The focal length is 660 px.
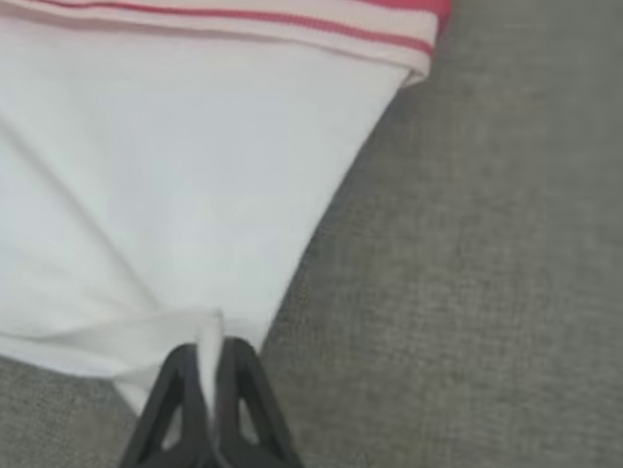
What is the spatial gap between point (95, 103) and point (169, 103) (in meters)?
0.02

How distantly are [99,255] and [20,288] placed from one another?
0.064ft

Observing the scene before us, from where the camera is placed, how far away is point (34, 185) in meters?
0.14

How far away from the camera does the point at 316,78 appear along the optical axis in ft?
0.51

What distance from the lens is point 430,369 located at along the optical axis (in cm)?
14.4

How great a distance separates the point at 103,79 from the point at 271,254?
6.1 cm

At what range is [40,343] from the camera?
132 millimetres

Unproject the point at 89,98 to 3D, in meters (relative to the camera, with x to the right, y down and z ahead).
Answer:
(-0.053, -0.032, 0.155)

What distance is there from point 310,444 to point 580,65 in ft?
0.35

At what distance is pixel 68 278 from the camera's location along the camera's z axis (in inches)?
5.33

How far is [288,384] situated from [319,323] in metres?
0.01

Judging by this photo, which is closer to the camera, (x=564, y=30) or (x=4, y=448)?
(x=4, y=448)

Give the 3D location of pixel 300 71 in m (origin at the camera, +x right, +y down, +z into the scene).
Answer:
(-0.003, -0.037, 0.156)

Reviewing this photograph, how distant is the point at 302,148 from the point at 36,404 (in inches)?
3.33

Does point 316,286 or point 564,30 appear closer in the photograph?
point 316,286

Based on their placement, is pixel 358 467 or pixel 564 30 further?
pixel 564 30

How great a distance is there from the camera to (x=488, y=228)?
154 mm

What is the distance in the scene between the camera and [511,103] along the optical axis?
16.5cm

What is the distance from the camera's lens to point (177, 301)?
133mm

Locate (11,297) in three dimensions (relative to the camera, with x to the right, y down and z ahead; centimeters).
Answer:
(-6.5, 1.3, 13.6)

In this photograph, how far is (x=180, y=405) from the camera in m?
0.09
